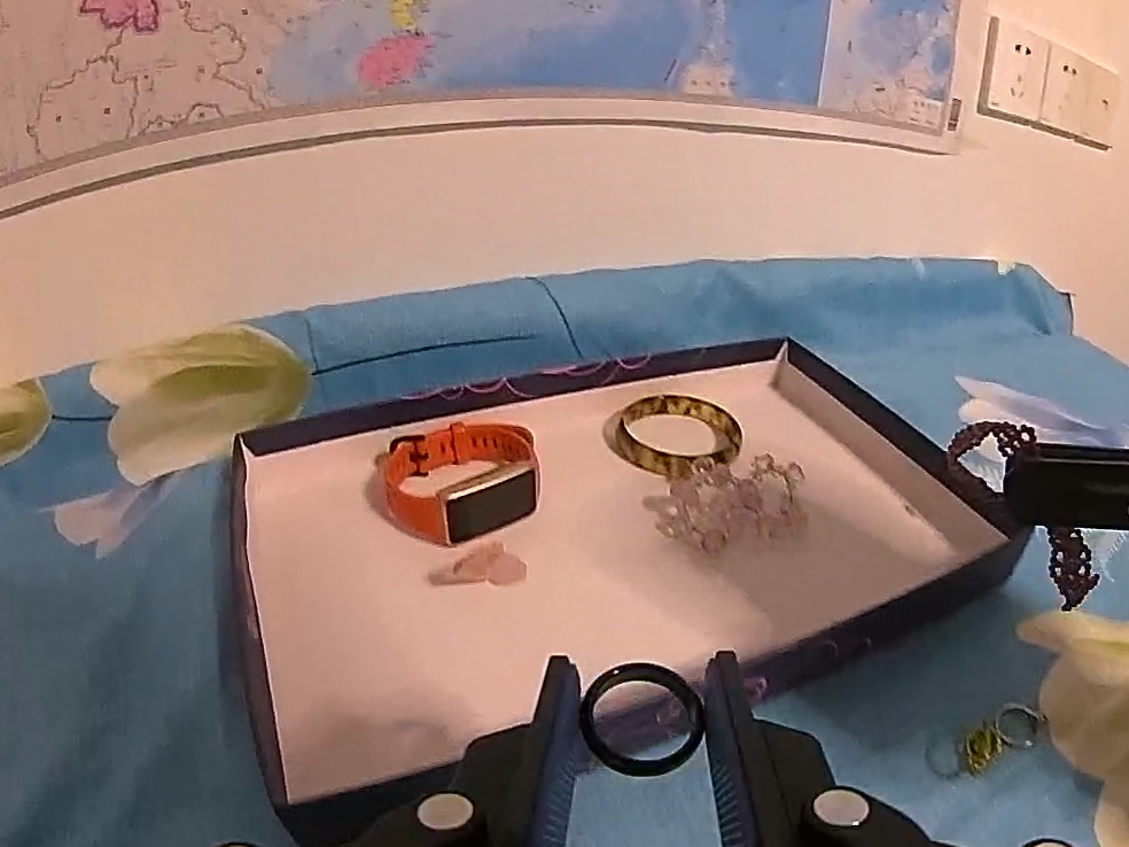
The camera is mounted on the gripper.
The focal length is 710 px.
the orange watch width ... 6 cm
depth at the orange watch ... 27 cm
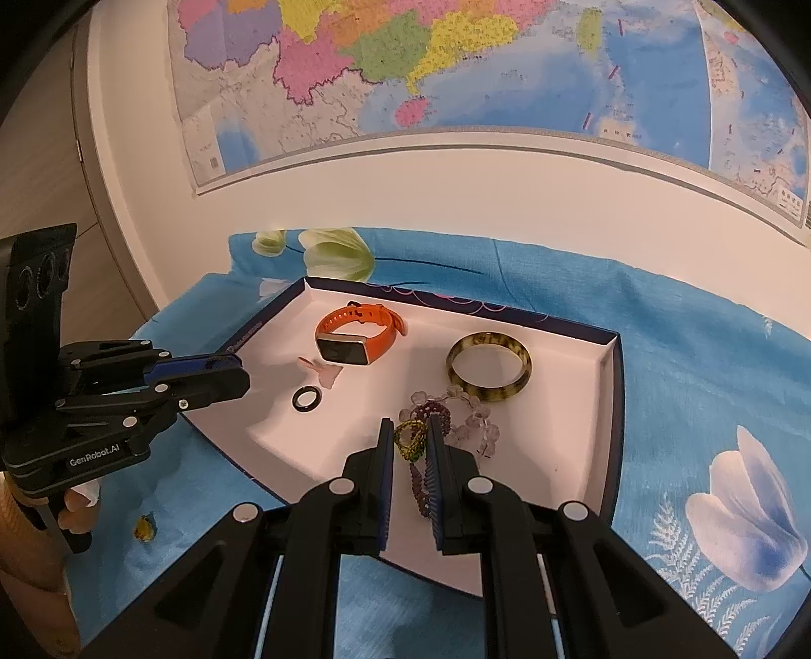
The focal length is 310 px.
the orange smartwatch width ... 7 cm
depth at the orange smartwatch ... 23 cm
